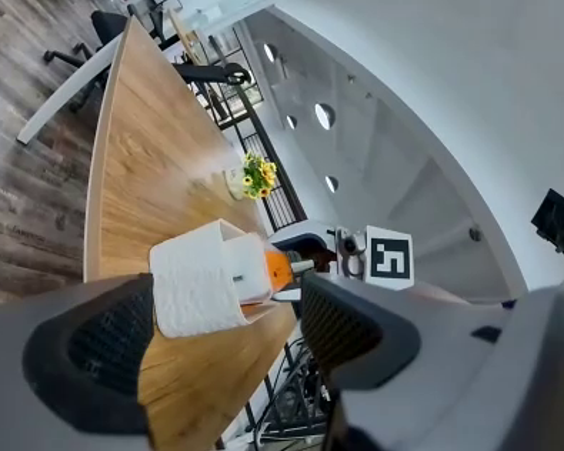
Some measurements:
Q1. What's the straight distance from the point at column 376, row 30 over to the container near column 190, row 291? Use feet. Just the number.
A1. 9.6

Q2. What's the straight distance from the point at column 129, row 301 over to the point at column 112, row 167? Use feet. Just the number.
A2. 0.8

Q3. What's the straight distance from the point at column 317, row 23 over to the point at column 62, row 207? Use feet. Just the number.
A3. 10.3

Q4. What's the straight distance from the point at column 330, row 23 over to the point at column 306, row 23? Use feet. Just the number.
A4. 1.0

